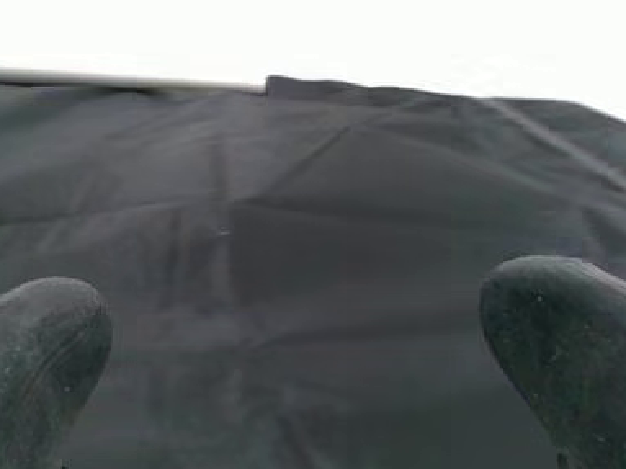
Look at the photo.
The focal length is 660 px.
How much further away from here is pixel (401, 100) than pixel (330, 365)? Answer: How much farther pixel (401, 100) is than pixel (330, 365) from the camera: 12.7 in.
Compute the depth of pixel (484, 12) in camera coordinates. Answer: Pixel (484, 12) appears at a camera distance of 22.3 in.
Along the viewing direction, how far away is pixel (510, 273)? Answer: Pixel (510, 273) has a depth from the camera of 3.9 in.
